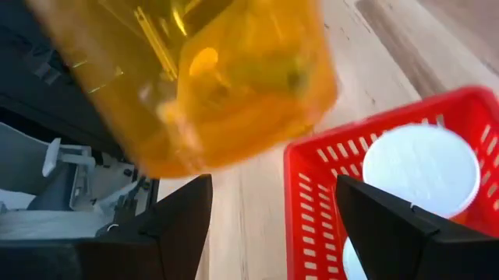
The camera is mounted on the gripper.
Does the end effector need a leftward or rightward shift to align with the white cap at column 419, row 166?
(1) left
(2) right
2
Does the end effector need a leftward or rightward shift to align with the basket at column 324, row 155?
(1) left
(2) right
2
How much does the wrist need to advance for the fingertips to be even with the white cap at column 419, row 166?
0.6 cm
I'd like to know the vertical offset, gripper frame, from my fingers' line to the white cap at column 419, row 166.
0.5 cm up
What's the z-distance of the basket from the camera?
(1) 11.9 cm
(2) 17.8 cm
(3) 26.5 cm
(4) 8.0 cm
2
